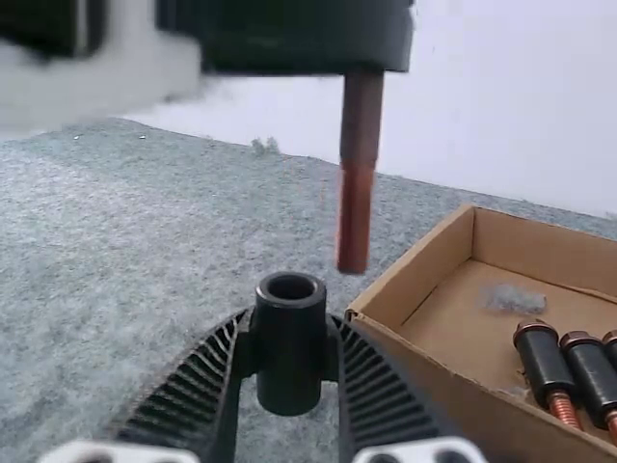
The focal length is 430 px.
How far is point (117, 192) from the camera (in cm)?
41.3
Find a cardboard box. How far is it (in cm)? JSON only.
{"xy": [422, 309], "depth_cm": 25.4}
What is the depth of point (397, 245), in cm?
32.8
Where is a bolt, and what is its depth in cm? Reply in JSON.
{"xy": [549, 376], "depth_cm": 19.1}
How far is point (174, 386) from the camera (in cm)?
9.1
